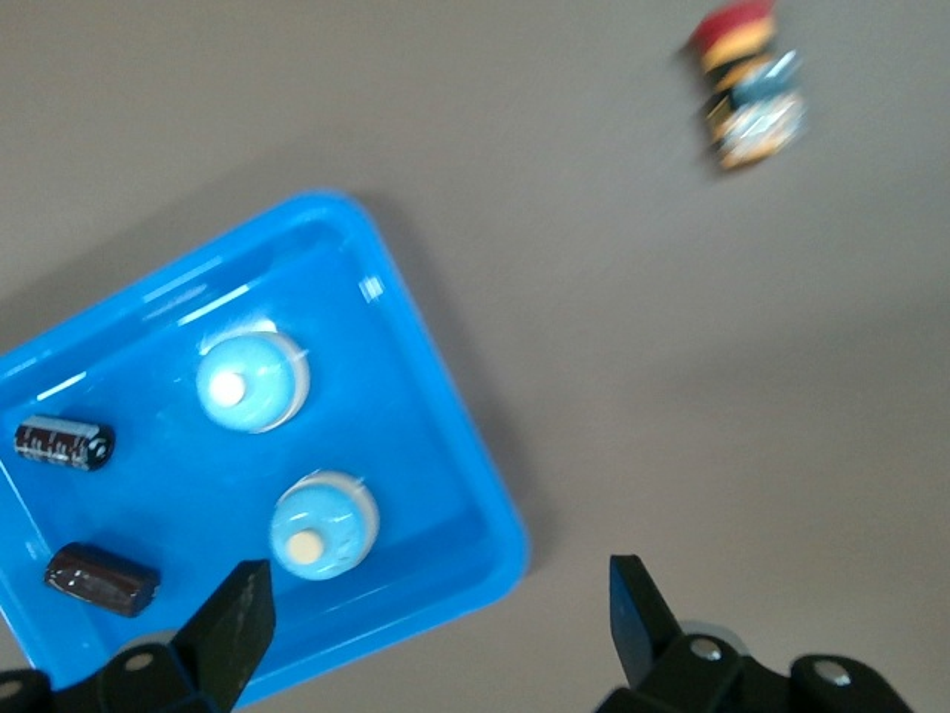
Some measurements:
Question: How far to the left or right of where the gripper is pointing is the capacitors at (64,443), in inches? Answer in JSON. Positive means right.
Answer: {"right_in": -9.6}

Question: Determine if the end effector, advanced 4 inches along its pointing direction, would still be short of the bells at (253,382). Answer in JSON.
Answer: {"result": true}

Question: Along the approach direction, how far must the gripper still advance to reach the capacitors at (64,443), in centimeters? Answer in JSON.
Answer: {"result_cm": 19.0}

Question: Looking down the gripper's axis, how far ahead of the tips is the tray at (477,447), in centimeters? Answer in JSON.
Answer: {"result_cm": 16.5}

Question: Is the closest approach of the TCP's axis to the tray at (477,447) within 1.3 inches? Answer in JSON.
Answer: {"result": true}

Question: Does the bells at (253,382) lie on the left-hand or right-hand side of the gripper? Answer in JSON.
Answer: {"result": "left"}

